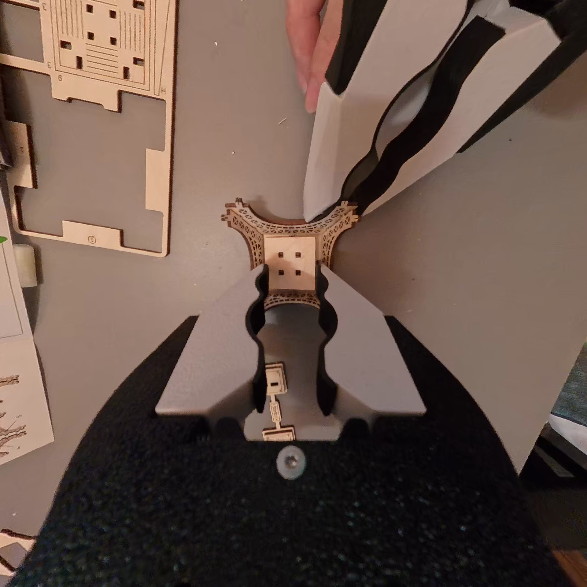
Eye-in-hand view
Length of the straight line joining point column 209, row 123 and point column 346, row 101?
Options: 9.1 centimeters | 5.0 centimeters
9.1 centimeters
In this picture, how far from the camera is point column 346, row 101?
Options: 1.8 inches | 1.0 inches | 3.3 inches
3.3 inches
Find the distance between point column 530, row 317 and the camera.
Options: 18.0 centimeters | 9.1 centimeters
18.0 centimeters
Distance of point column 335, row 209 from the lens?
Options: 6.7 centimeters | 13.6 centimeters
13.6 centimeters
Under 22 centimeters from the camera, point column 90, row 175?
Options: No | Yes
Yes
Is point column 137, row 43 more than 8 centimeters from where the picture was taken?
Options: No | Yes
Yes
